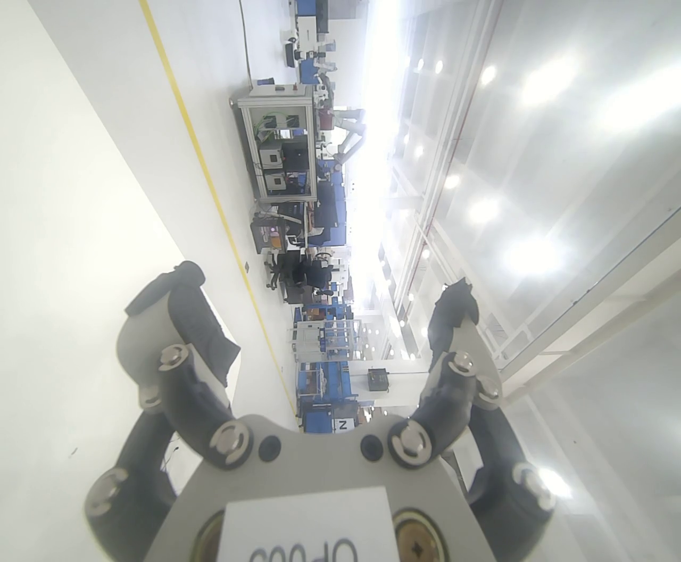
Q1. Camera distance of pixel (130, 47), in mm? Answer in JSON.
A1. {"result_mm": 1303}

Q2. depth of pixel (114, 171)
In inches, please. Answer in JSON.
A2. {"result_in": 15}

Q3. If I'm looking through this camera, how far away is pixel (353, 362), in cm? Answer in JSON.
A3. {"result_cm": 713}

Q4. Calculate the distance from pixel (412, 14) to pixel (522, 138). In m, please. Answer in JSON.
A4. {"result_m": 3.77}

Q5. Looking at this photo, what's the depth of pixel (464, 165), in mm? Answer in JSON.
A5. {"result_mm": 5706}

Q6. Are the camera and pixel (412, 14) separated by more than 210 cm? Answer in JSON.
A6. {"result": true}

